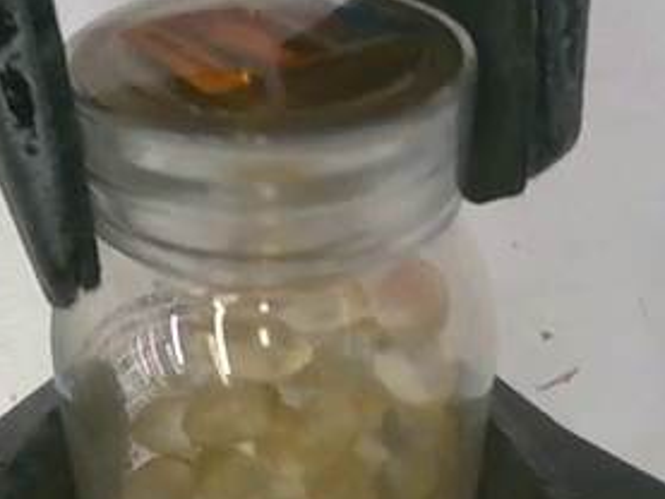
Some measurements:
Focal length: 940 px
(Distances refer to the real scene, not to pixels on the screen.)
* **range pixel 402,97 to pixel 596,27:** 321 mm.
* **nearer to lens (pixel 308,193 / pixel 632,243):** Pixel 308,193.
* **pixel 402,97 depth estimate:** 80 mm.
* **farther-by pixel 596,27 vs pixel 325,305:** 294 mm.
* **distance from pixel 632,243 to pixel 325,305:** 286 mm.
